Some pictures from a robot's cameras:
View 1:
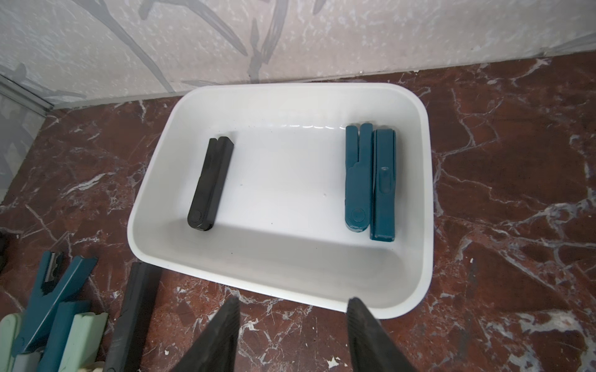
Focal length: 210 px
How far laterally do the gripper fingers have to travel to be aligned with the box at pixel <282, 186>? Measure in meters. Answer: left: 0.015
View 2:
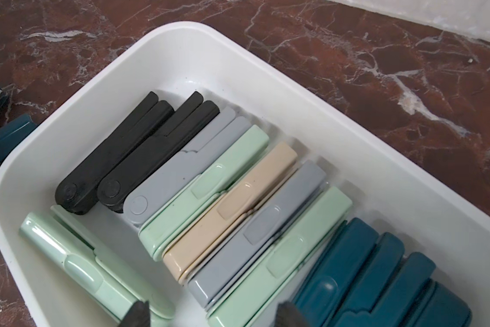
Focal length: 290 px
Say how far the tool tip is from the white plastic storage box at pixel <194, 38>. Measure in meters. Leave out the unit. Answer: 0.257
